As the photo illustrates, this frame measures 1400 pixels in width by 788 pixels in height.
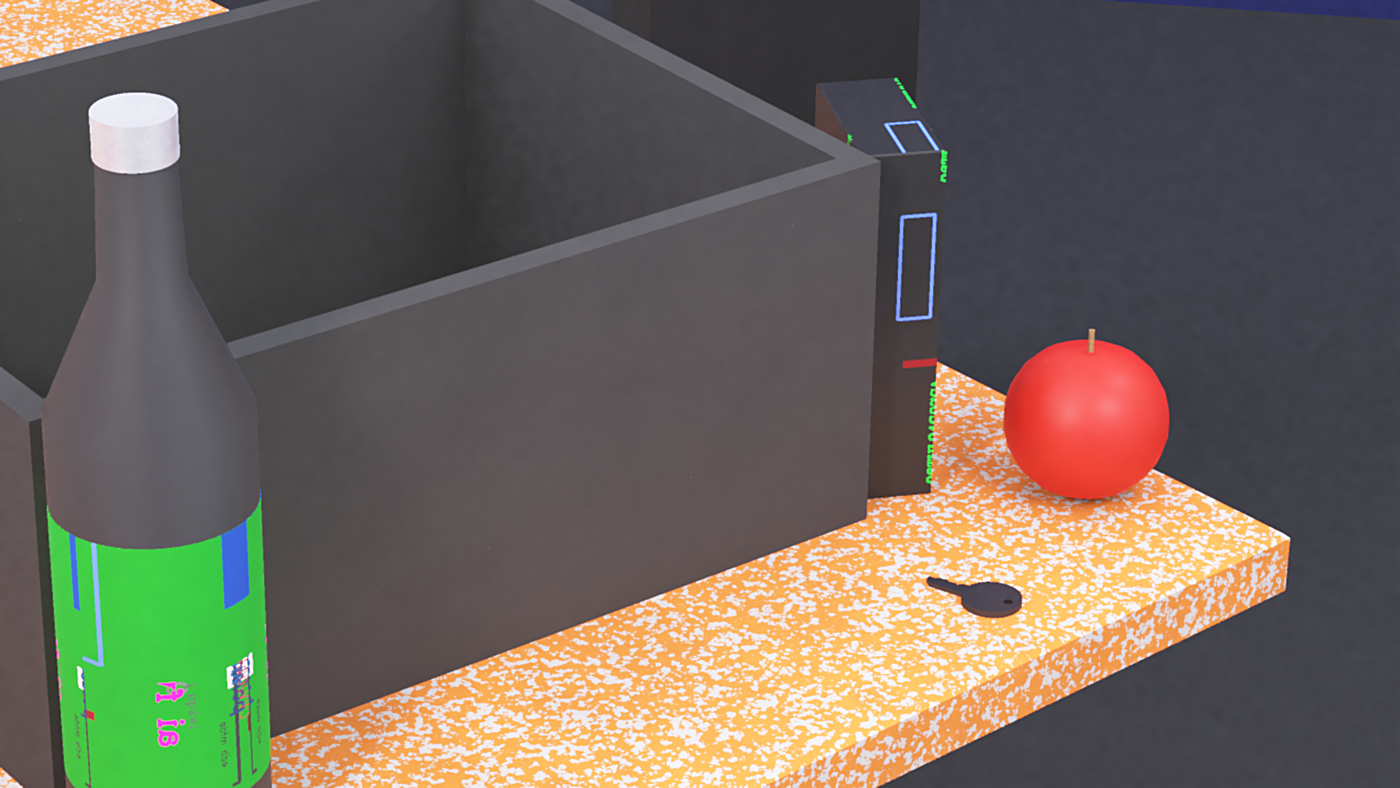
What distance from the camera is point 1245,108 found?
13.377 ft

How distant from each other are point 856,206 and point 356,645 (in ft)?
0.919

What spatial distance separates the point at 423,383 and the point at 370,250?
343 millimetres

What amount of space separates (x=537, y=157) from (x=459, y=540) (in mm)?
306

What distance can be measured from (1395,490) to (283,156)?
1.720 m

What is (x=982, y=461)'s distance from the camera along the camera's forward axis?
5.853ft

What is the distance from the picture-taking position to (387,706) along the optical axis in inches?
62.65

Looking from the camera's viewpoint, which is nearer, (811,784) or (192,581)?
(192,581)

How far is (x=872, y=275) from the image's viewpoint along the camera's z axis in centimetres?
168.0

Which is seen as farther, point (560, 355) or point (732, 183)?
point (732, 183)

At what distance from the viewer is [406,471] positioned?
61.41 inches

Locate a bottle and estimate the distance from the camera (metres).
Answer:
(154,497), 1.388 metres

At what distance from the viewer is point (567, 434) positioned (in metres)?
1.606

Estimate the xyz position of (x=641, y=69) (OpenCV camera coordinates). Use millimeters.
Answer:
(-26, -143, 1757)

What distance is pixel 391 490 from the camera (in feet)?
5.114

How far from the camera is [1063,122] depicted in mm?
4038

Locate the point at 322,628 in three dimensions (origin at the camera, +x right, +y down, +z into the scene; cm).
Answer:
(-14.8, 9.2, 156.4)

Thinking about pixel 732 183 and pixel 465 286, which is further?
pixel 732 183
